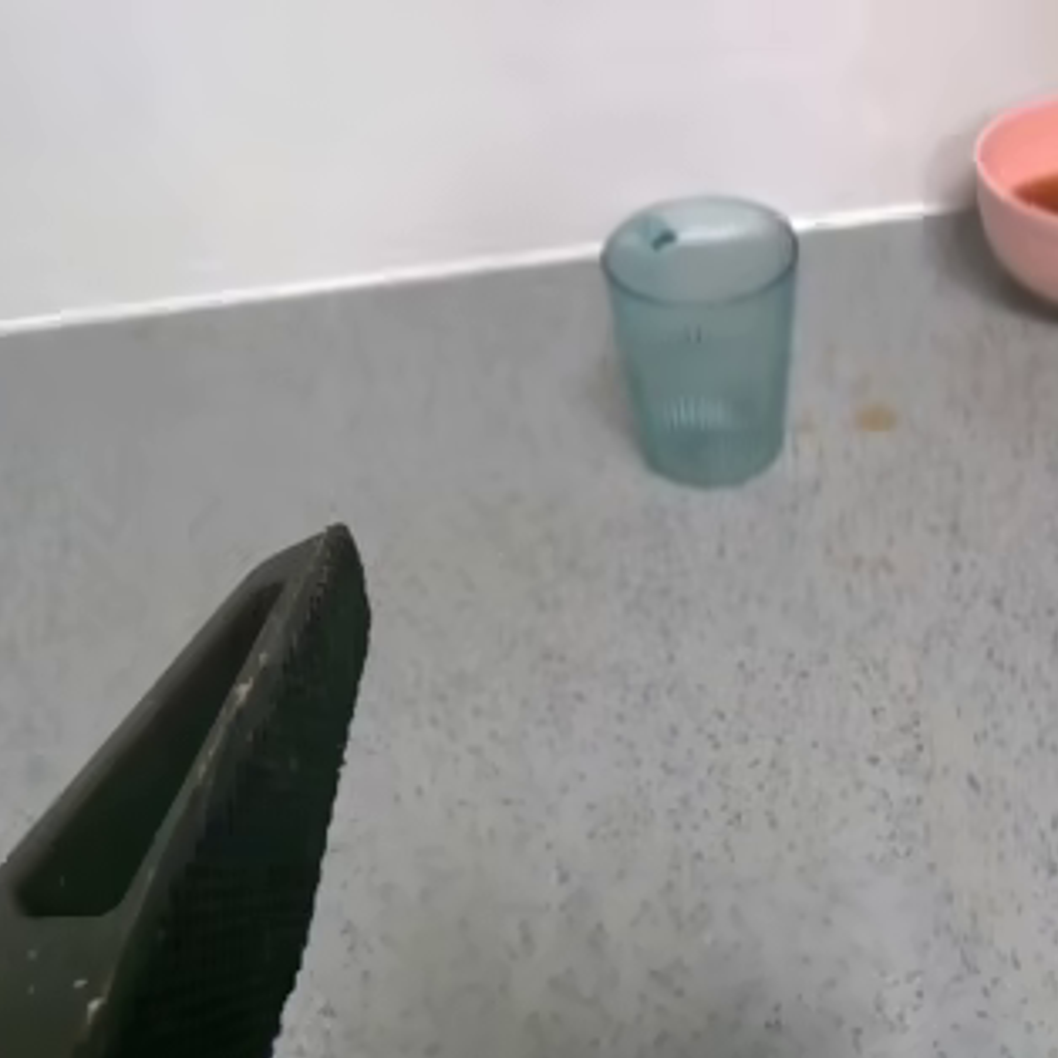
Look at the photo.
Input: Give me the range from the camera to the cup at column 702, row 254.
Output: Approximately 50 cm.
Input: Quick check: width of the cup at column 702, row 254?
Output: Approximately 7 cm.
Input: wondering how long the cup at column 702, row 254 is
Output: Approximately 13 cm.
